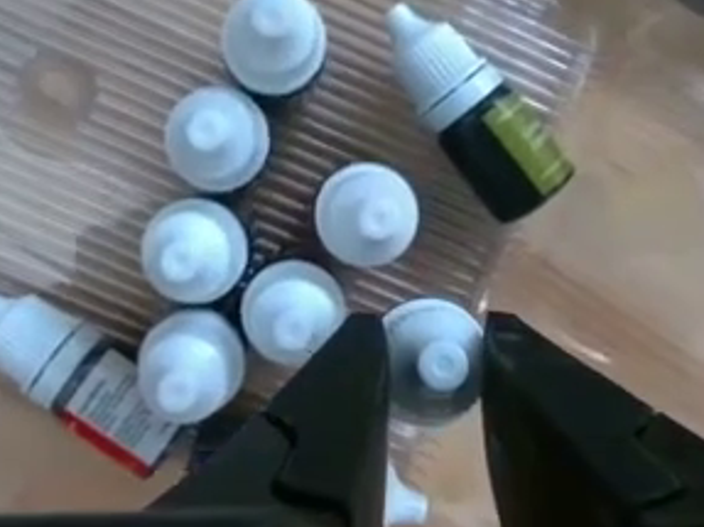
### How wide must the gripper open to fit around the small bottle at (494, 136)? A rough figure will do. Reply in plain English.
To fit around the small bottle at (494, 136), the fingers should spread 16 mm.

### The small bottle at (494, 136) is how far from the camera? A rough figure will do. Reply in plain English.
The distance from the camera to the small bottle at (494, 136) is 146 mm.

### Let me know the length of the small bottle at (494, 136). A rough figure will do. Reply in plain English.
In real life, the small bottle at (494, 136) is about 46 mm long.

